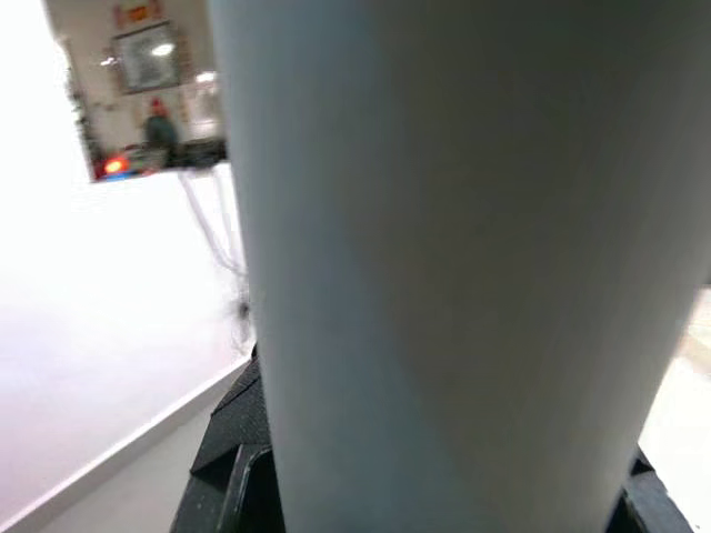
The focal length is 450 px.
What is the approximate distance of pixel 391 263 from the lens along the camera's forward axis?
43 mm

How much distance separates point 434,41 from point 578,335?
32 mm

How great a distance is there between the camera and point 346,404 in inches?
1.99

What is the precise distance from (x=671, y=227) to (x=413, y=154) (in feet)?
0.087

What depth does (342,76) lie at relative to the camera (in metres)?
0.038

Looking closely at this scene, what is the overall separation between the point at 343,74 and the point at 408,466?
0.042 meters

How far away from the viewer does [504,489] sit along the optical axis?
0.174 ft

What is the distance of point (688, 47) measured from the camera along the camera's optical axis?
0.122 feet

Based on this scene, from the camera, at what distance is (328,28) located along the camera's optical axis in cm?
3.7

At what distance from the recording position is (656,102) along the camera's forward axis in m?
0.038

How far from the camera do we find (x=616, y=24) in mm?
36

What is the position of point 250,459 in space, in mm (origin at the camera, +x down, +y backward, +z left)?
(28, -65, 15)

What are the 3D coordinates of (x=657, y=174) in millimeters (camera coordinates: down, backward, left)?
(-8, -41, -27)

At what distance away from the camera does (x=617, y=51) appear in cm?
3.7

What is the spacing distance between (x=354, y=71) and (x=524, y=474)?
47 mm

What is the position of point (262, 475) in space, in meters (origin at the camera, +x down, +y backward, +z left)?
(0.031, -0.066, 0.013)

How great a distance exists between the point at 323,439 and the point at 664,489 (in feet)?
0.158
